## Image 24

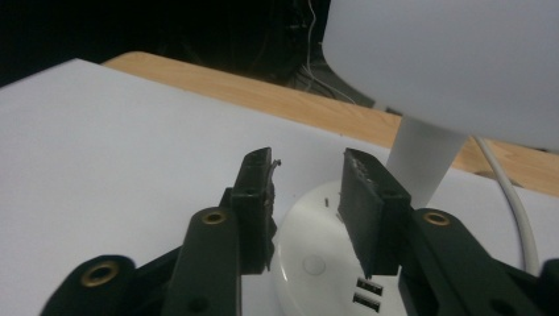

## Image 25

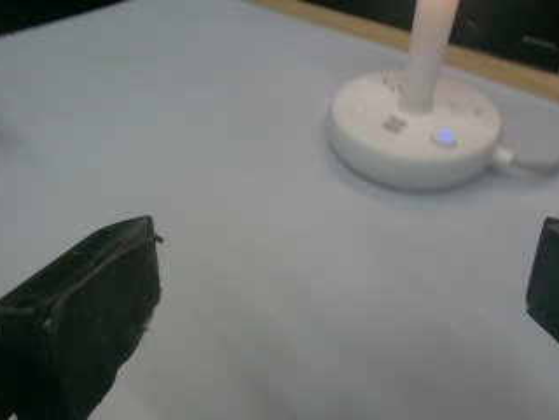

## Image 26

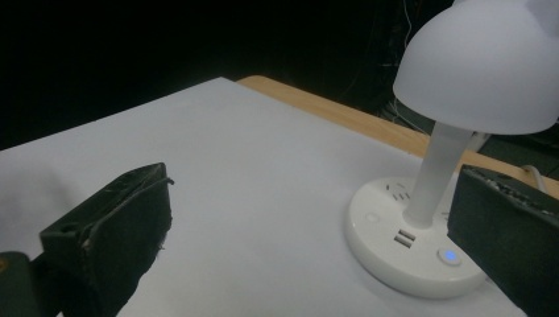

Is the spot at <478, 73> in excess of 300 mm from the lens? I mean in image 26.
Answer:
no
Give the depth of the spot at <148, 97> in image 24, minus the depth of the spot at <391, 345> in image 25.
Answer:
171 mm
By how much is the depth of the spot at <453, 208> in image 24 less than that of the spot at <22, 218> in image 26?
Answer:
58 mm
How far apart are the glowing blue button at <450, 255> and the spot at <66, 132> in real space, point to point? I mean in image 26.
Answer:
497 mm
